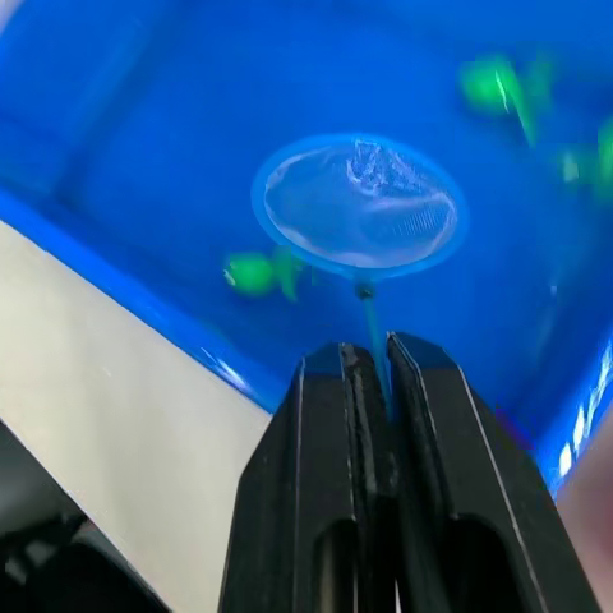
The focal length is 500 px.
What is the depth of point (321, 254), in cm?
18.0
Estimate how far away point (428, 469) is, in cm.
6.1
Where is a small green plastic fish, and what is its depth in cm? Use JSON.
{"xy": [253, 275], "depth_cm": 20.5}
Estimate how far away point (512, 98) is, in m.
0.20
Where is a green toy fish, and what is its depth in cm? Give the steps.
Pixel: (492, 86)
Edges: (464, 95), (546, 104)
Size in pixels = √((546 - 464)² + (104 - 95)²) = 82 px
Physical size ≈ 3.3 cm
Depth = focal length × physical size / size in pixels = 500 × 3.3 / 82 = 20.1 cm
